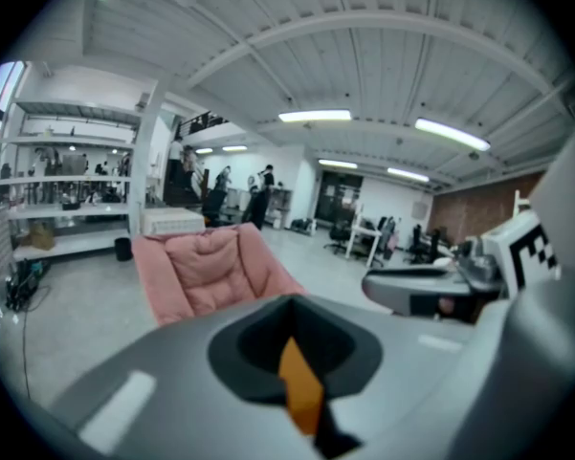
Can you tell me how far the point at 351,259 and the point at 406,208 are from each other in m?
3.525

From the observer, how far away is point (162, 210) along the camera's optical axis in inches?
57.36

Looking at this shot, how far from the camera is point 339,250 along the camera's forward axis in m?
3.334

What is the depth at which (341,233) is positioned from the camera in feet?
10.478

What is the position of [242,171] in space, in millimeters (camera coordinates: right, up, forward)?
(-1512, 1951, 4492)

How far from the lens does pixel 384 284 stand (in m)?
0.105

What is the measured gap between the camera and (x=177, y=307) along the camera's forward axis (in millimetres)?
353

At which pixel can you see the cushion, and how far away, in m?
(210, 269), 0.573 m

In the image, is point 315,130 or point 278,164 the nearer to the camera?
point 315,130

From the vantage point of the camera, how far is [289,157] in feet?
13.285

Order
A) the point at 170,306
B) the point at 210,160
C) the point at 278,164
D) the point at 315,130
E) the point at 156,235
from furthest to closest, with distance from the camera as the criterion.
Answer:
1. the point at 210,160
2. the point at 278,164
3. the point at 315,130
4. the point at 156,235
5. the point at 170,306

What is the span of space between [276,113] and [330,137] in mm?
1496

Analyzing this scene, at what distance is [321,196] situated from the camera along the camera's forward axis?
16.338 ft

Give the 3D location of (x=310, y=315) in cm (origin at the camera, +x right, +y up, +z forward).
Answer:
(1.4, -5.3, 8.2)

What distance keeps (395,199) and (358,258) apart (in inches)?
123.87

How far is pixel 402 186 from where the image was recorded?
13.994 ft

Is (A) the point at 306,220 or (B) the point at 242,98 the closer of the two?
(B) the point at 242,98

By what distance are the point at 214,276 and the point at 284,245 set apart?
252.8 cm
